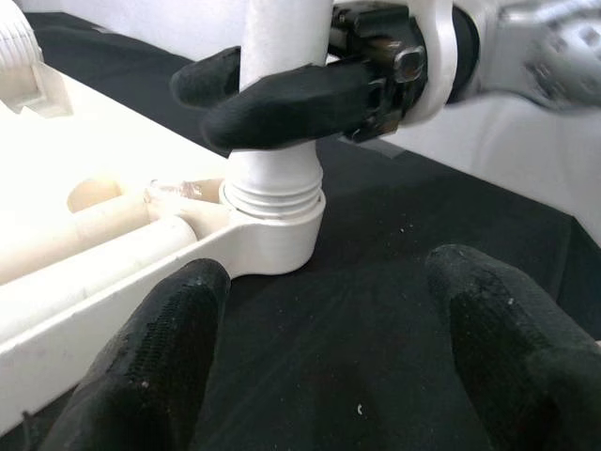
Depth estimate for the spot at (384, 209), please. Report lengths in inches. No need to be exact. Digits only. 13
Seen from the camera, which is farther off, the spot at (113, 208) or the spot at (190, 152)? spot at (190, 152)
How far away does the spot at (143, 273) sit from the point where this was shot? Report lengths in inches. No need to be exact. Digits only. 7
Could you work out the distance between the spot at (51, 229) and the spot at (572, 69)? Report lengths in inches. No need to be exact. Digits only. 11
How far is the spot at (384, 209) from the spot at (568, 41)? Report lengths in inches. No need to be exact. Digits only. 7
Are the camera and the spot at (572, 69) separated by more than 3 inches? (yes/no) Yes.
